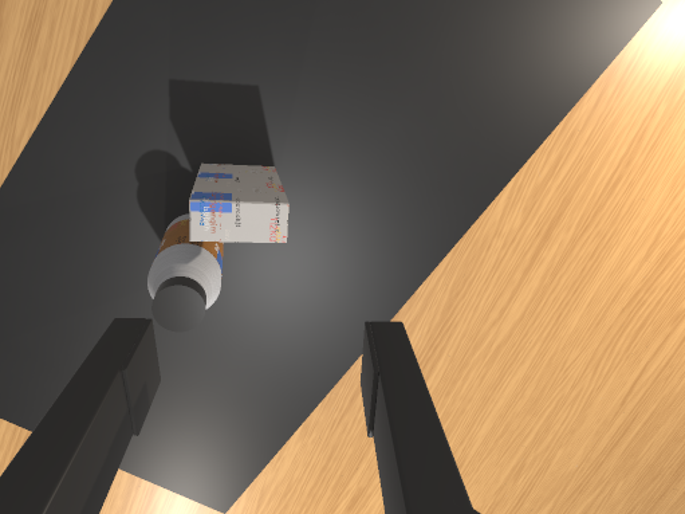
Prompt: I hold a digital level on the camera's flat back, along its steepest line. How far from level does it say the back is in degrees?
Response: 24

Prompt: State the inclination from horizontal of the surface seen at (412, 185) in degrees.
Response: 0

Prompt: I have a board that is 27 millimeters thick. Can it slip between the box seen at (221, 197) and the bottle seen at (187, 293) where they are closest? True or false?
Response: false

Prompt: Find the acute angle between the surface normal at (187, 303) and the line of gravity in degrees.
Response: 0

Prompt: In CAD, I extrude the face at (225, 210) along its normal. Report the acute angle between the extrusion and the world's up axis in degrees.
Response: 1

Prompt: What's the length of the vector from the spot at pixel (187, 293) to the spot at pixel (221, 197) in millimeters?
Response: 58

